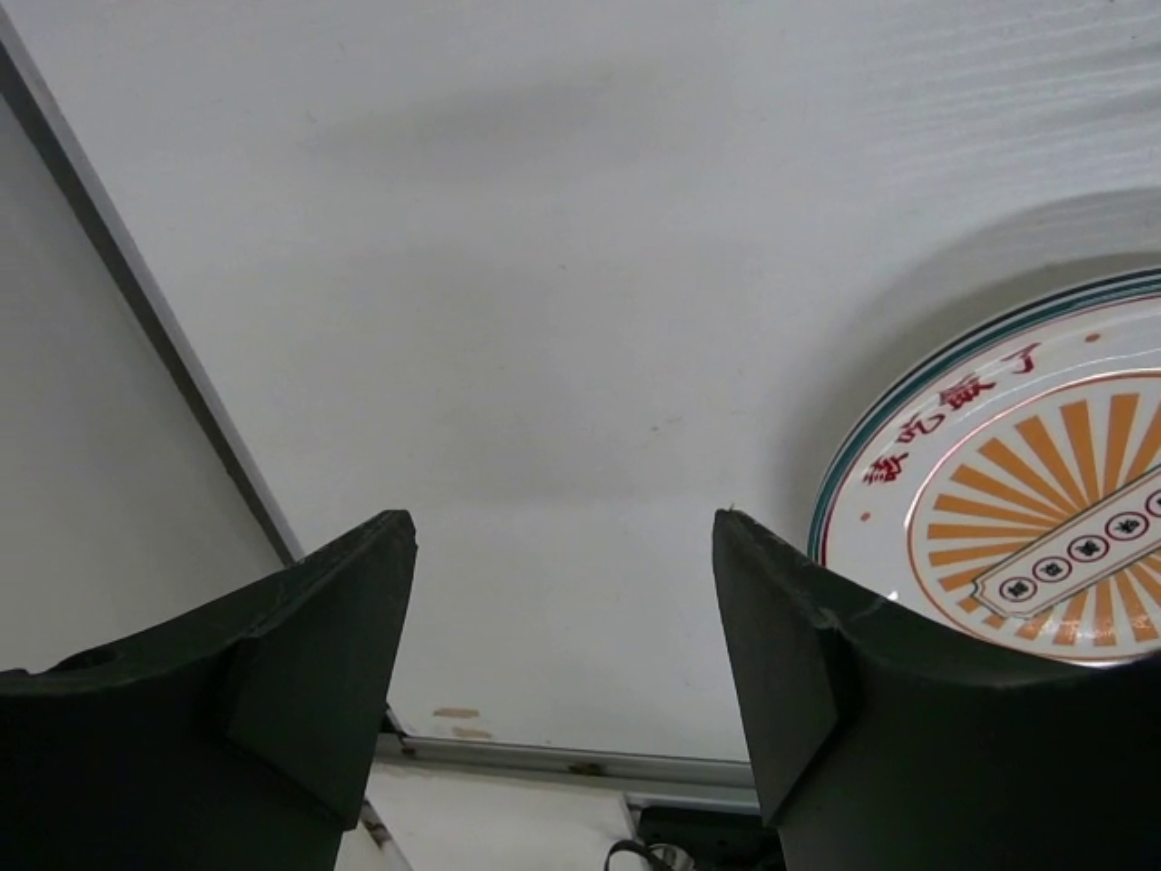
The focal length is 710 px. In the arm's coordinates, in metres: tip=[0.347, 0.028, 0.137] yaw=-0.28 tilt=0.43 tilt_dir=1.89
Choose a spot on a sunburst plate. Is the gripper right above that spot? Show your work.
Sunburst plate: at (1034, 490)
Where the gripper would land: (657, 316)
Gap right in the picture ≈ 0.134 m
Gap up in the picture ≈ -0.048 m
Picture right, in the arm's axes = (cos(yaw), sin(yaw)) = (cos(-0.28), sin(-0.28)) = (0.961, -0.276)
Picture up, in the arm's axes = (-sin(yaw), cos(yaw)) = (0.276, 0.961)
Move = gap right × picture right + gap up × picture up = 0.134 × (0.961, -0.276) + (-0.048) × (0.276, 0.961) = (0.116, -0.083) m
New position = tip + move = (0.347, 0.028) + (0.116, -0.083) = (0.463, -0.055) m
Distance to move = √(0.116² + (-0.083)²) = 0.143 m
Lined up (within 0.02 m)? 0.143 ≥ 0.02, so no
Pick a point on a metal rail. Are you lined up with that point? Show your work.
Metal rail: at (545, 759)
Where the gripper would land: (657, 316)
Gap right in the picture ≈ -0.059 m
Gap up in the picture ≈ -0.291 m
Picture right, in the arm's axes = (cos(yaw), sin(yaw)) = (cos(-0.28), sin(-0.28)) = (0.961, -0.276)
Picture up, in the arm's axes = (-sin(yaw), cos(yaw)) = (0.276, 0.961)
Move = gap right × picture right + gap up × picture up = -0.059 × (0.961, -0.276) + (-0.291) × (0.276, 0.961) = (-0.137, -0.263) m
New position = tip + move = (0.347, 0.028) + (-0.137, -0.263) = (0.210, -0.235) m
Distance to move = √((-0.137)² + (-0.263)²) = 0.297 m
Lined up (within 0.02 m)? 0.297 ≥ 0.02, so no
